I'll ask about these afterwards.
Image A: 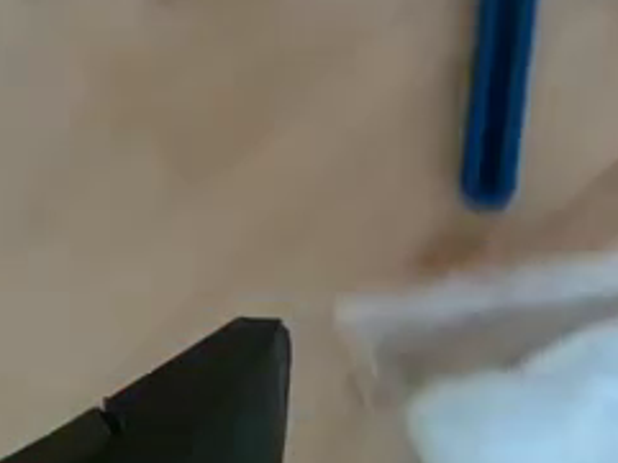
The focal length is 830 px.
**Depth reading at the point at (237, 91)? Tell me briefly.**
The depth of the point at (237, 91) is 14.8 centimetres.

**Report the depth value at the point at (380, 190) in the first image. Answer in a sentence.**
The estimated depth of the point at (380, 190) in the first image from the camera is 15.8 centimetres.

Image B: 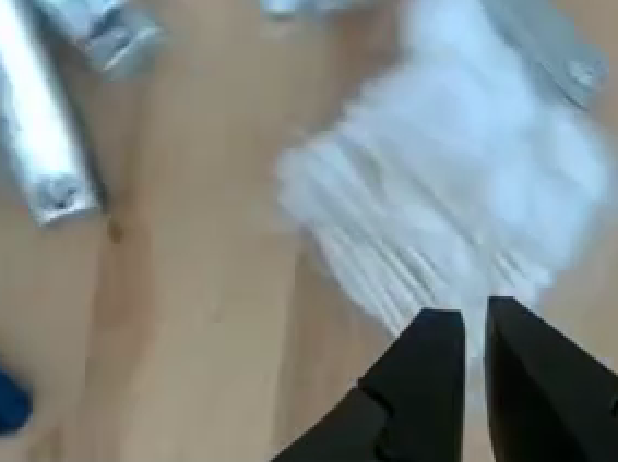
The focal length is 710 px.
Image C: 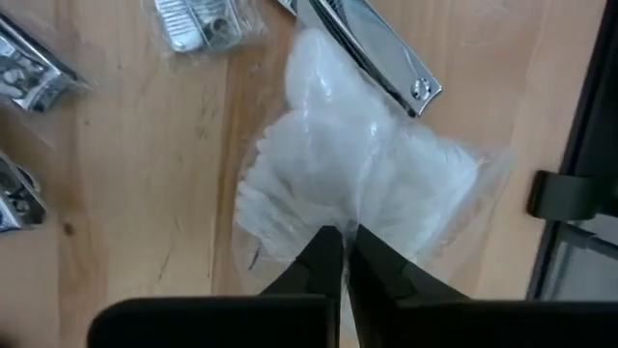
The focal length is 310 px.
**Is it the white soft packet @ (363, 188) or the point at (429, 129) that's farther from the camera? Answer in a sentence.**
Of the two, the white soft packet @ (363, 188) and the point at (429, 129), the farther is the point at (429, 129).

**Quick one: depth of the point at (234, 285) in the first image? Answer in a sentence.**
The estimated depth of the point at (234, 285) in the first image from the camera is 16.0 centimetres.

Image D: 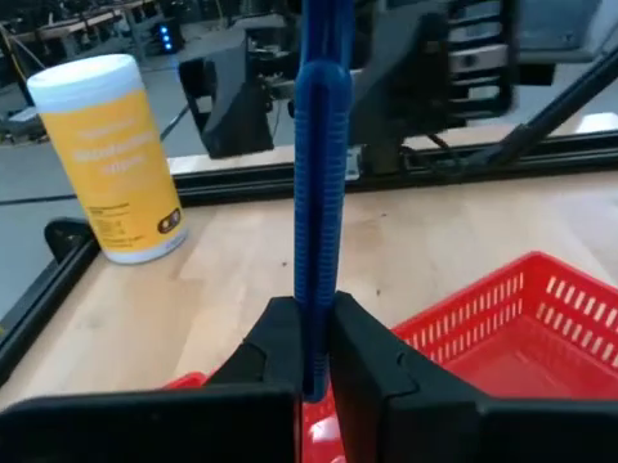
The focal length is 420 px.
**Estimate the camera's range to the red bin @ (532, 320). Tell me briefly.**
The red bin @ (532, 320) sits 34.6 centimetres from the camera.

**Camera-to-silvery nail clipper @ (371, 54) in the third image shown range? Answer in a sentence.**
The distance from the camera to the silvery nail clipper @ (371, 54) in the third image shown is 11.9 centimetres.

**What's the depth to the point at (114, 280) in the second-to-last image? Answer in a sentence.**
The photo places the point at (114, 280) in the second-to-last image at a depth of 11.0 centimetres.

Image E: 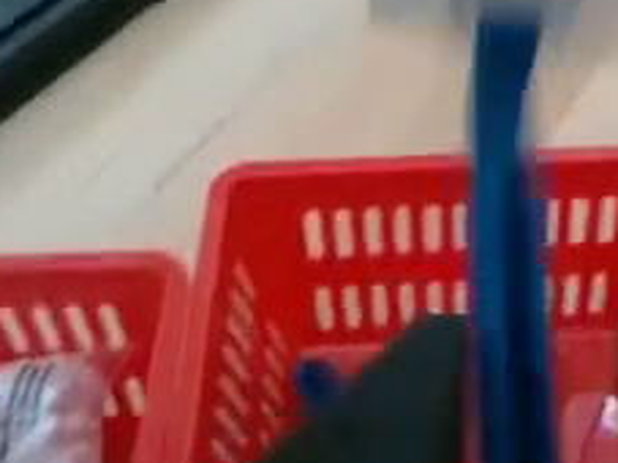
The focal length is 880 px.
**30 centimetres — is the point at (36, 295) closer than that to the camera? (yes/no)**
Yes

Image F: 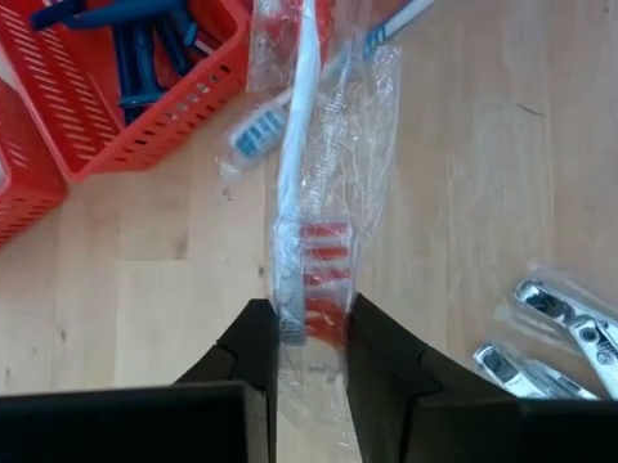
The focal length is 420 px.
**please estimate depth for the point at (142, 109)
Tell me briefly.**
The point at (142, 109) sits 24.3 centimetres from the camera.

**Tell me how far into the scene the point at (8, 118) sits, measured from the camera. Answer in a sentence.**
The z-distance from the camera to the point at (8, 118) is 23.3 centimetres.

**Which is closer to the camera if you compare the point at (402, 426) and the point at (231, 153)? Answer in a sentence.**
For the point at (402, 426) versus the point at (231, 153), closer to the camera is the point at (402, 426).

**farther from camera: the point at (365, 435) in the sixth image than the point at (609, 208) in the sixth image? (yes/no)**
No

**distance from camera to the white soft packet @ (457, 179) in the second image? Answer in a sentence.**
The depth of the white soft packet @ (457, 179) in the second image is 19.7 centimetres.

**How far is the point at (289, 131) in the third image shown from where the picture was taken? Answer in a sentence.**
In camera coordinates, the point at (289, 131) in the third image shown has a depth of 11.6 centimetres.

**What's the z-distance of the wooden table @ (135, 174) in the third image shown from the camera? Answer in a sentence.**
The wooden table @ (135, 174) in the third image shown appears at a camera distance of 10.5 centimetres.

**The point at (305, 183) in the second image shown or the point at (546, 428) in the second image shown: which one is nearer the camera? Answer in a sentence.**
For the point at (305, 183) in the second image shown versus the point at (546, 428) in the second image shown, closer to the camera is the point at (546, 428) in the second image shown.

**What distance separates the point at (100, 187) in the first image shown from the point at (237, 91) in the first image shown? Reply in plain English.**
Straight-line distance, the point at (100, 187) in the first image shown to the point at (237, 91) in the first image shown: 2.9 centimetres.

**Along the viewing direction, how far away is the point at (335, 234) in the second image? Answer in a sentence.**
The camera's distance to the point at (335, 234) in the second image comes out to 19.4 centimetres.

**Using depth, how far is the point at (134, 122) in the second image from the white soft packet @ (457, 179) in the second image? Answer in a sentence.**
The straight-line distance between the point at (134, 122) in the second image and the white soft packet @ (457, 179) in the second image is 8.7 centimetres.

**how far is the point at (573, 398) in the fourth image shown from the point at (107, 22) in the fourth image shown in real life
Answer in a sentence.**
From the point at (107, 22) in the fourth image shown to the point at (573, 398) in the fourth image shown it is 574.9 centimetres.

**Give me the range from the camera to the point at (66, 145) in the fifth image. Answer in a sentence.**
The point at (66, 145) in the fifth image appears at a camera distance of 29.7 centimetres.

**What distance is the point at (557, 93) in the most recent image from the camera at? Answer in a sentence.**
Looking through the camera, the point at (557, 93) in the most recent image is about 20.9 centimetres away.

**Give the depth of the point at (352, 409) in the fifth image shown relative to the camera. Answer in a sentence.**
Relative to the camera, the point at (352, 409) in the fifth image shown sits at a depth of 7.6 centimetres.

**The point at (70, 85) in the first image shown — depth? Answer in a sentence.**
The distance from the camera to the point at (70, 85) in the first image shown is 14.4 centimetres.

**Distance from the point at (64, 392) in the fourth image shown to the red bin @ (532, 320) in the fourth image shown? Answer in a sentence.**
Between the red bin @ (532, 320) in the fourth image shown and the point at (64, 392) in the fourth image shown, the distance is 39.2 centimetres.

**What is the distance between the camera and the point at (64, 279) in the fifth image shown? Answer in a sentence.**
From where the picture was taken, the point at (64, 279) in the fifth image shown is about 19.4 centimetres away.

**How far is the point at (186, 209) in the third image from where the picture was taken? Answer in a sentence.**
The camera sees the point at (186, 209) in the third image at a depth of 11.4 centimetres.

